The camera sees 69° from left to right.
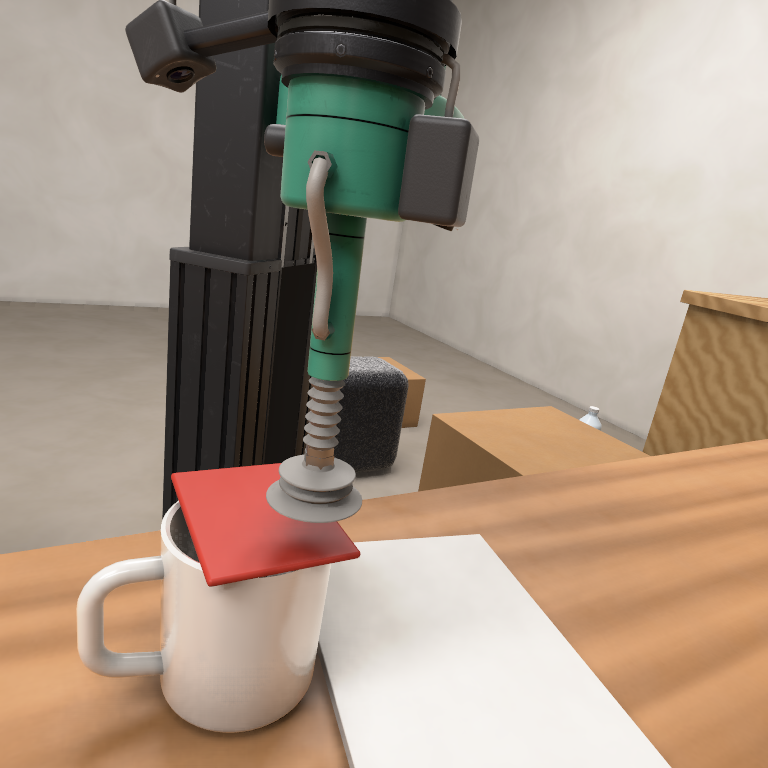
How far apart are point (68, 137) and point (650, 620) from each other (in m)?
4.385

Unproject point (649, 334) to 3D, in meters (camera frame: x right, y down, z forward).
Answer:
(1.444, -0.269, 3.020)

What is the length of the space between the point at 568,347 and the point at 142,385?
2483mm

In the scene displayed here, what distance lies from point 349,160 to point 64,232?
437.8cm

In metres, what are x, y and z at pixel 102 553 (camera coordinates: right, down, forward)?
(-0.196, 0.118, 0.386)

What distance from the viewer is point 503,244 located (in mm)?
3980

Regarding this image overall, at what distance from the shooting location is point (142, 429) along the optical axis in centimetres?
225.4

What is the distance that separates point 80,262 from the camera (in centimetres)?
395.7

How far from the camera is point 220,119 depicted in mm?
650

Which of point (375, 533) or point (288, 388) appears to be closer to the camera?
point (375, 533)

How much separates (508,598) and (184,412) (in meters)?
0.521

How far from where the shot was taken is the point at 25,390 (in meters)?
2.448

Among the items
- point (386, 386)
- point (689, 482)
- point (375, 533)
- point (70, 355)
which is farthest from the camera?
point (70, 355)

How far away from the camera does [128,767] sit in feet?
0.824

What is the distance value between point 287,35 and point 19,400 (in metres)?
2.634

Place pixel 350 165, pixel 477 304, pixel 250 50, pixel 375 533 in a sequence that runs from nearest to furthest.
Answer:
pixel 350 165 < pixel 375 533 < pixel 250 50 < pixel 477 304

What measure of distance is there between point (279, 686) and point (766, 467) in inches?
29.35

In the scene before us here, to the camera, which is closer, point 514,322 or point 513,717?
point 513,717

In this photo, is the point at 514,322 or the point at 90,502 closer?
the point at 90,502

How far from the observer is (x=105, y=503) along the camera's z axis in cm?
172.5

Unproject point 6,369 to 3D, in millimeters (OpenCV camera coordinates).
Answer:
(-1799, -69, 2647)

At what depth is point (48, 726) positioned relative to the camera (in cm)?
26.4

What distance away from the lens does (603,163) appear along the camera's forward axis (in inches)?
127.66
